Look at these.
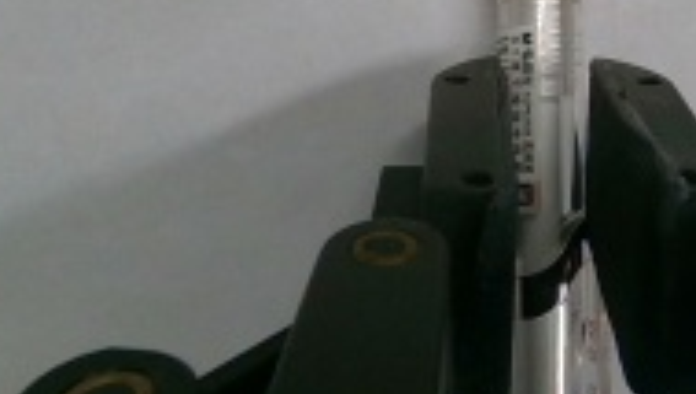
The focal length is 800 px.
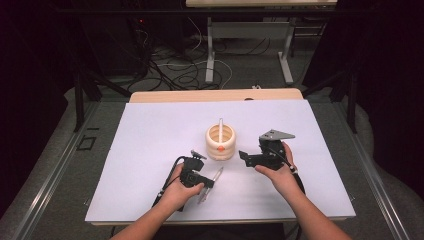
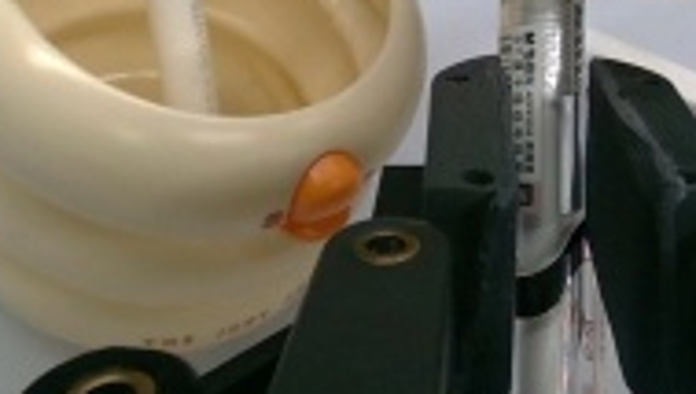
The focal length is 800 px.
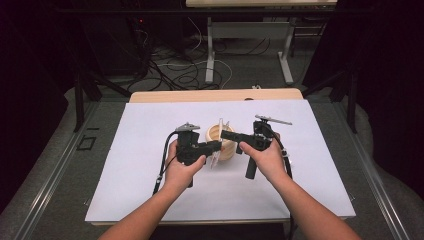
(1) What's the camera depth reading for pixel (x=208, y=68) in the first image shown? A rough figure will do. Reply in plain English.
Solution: Pixel (x=208, y=68) in the first image shown sits about 10 centimetres away.
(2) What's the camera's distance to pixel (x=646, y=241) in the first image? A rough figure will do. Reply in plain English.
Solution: 8 centimetres.
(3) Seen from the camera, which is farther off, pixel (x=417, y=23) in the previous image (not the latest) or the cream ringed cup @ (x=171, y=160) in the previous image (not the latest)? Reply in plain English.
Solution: Pixel (x=417, y=23) in the previous image (not the latest), by depth.
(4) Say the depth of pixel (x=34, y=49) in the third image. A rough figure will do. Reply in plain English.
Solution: About 15 centimetres from the camera.
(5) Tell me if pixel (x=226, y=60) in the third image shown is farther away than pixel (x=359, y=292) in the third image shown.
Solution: Yes
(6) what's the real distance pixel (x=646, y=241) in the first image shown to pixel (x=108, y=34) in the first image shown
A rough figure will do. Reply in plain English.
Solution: Roughly 6 centimetres.
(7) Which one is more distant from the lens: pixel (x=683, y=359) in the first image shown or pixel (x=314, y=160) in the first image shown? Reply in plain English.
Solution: Pixel (x=314, y=160) in the first image shown is more distant.
